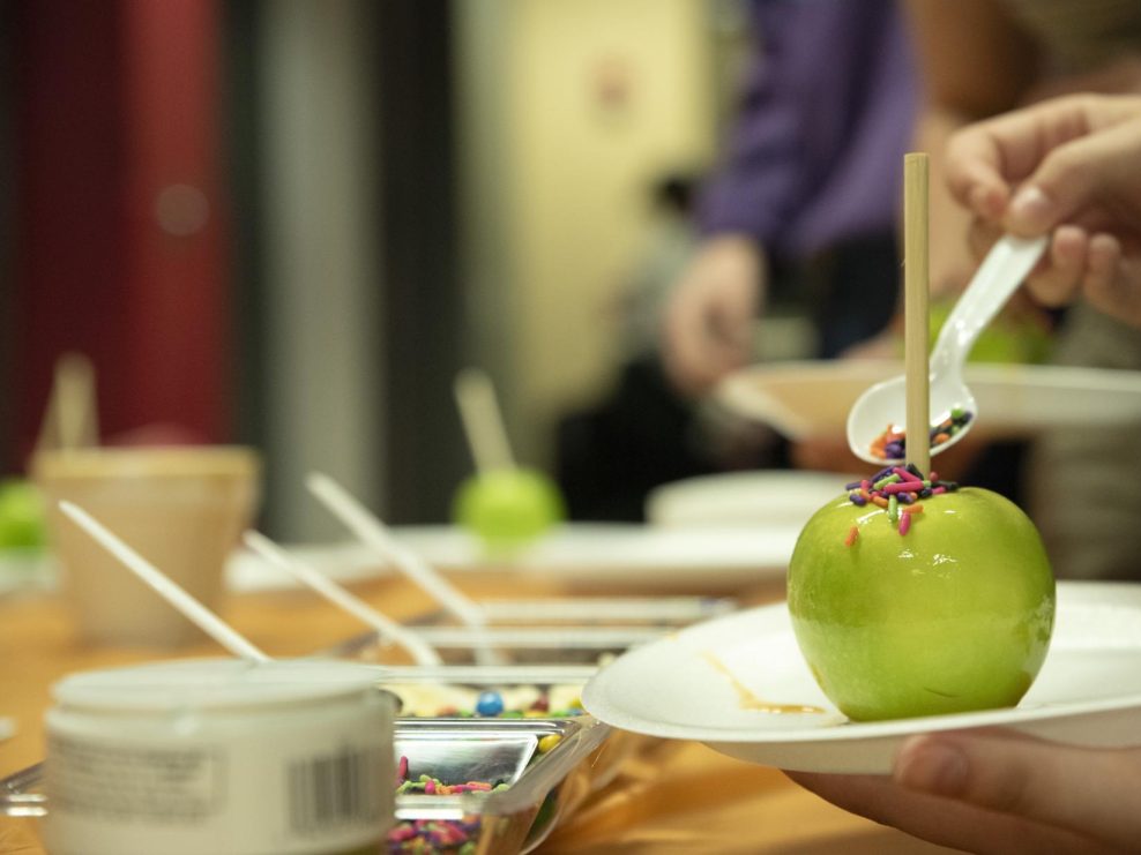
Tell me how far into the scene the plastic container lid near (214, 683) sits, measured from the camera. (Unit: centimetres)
54.5
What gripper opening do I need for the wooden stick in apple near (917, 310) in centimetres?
0.6
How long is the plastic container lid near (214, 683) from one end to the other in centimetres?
8.6
